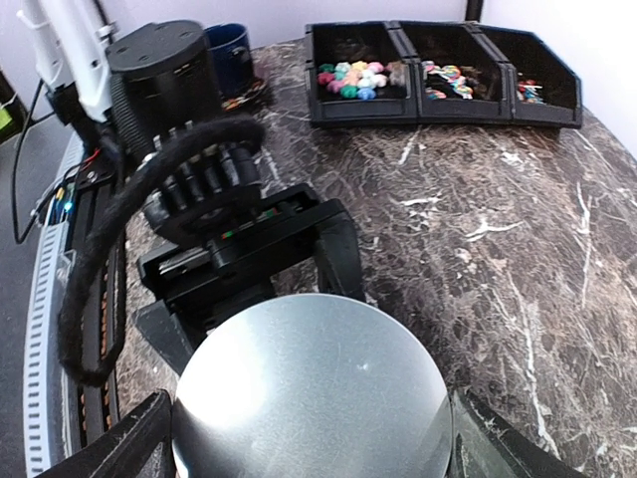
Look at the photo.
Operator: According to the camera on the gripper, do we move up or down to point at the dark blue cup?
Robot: up
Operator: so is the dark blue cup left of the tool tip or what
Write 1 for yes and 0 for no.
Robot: 1
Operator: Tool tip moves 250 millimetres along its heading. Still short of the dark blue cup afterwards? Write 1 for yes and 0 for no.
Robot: 1
